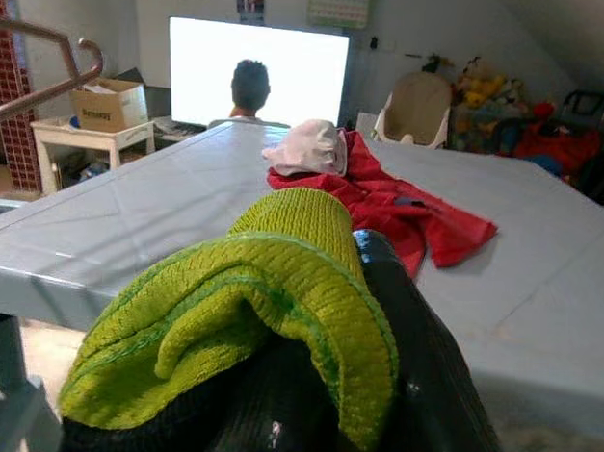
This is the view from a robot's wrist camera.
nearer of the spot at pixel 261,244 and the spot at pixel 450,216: spot at pixel 261,244
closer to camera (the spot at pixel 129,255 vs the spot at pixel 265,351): spot at pixel 265,351
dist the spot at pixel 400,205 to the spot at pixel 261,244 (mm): 395
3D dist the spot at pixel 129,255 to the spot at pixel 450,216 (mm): 337
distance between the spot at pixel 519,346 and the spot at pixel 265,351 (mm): 293
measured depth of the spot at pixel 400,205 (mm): 434
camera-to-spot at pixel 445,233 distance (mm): 408
